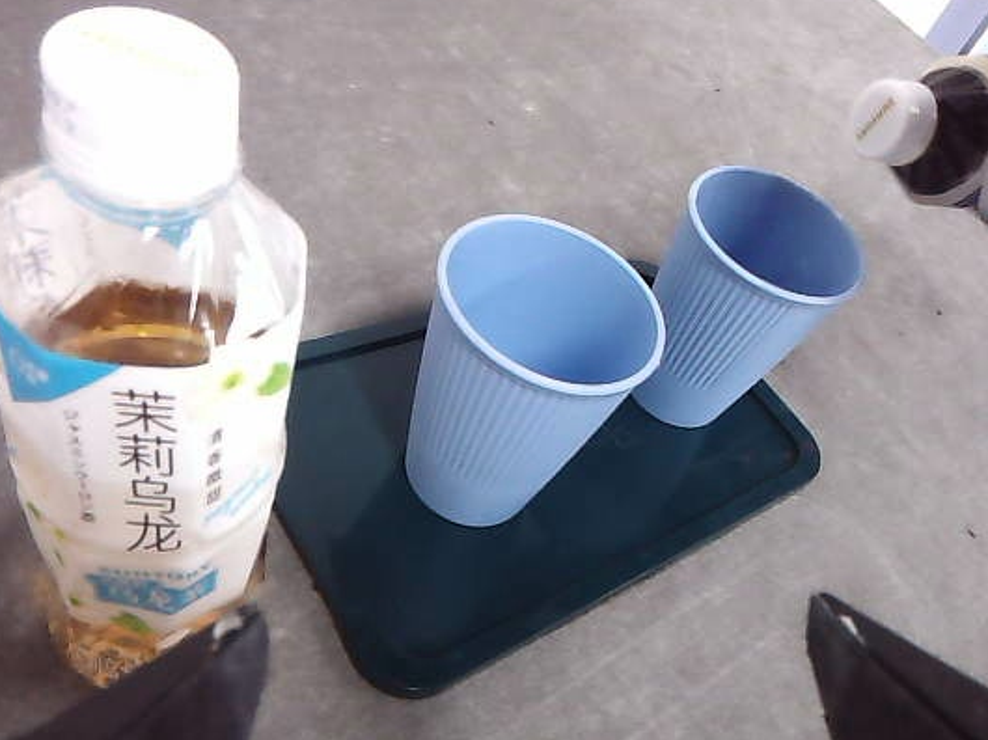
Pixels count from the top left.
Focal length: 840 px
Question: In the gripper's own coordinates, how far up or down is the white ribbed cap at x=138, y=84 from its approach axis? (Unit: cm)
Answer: Up by 7.4cm.

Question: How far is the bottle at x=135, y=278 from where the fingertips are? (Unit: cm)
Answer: 9.6cm.

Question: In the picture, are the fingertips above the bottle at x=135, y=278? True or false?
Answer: False.

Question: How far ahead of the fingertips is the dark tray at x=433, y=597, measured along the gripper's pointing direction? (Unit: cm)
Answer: 17.8cm.

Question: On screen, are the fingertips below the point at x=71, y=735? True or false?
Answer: False.

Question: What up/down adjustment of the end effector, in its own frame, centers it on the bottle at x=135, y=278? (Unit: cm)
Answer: Up by 4.2cm.

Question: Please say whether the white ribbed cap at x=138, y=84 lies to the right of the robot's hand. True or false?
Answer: False.

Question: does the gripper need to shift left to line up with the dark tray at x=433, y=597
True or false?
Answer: True.

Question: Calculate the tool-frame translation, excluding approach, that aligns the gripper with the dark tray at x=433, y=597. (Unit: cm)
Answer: Left by 4.2cm, down by 10.8cm.

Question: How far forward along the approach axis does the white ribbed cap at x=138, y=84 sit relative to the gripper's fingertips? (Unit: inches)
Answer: 1.6in.

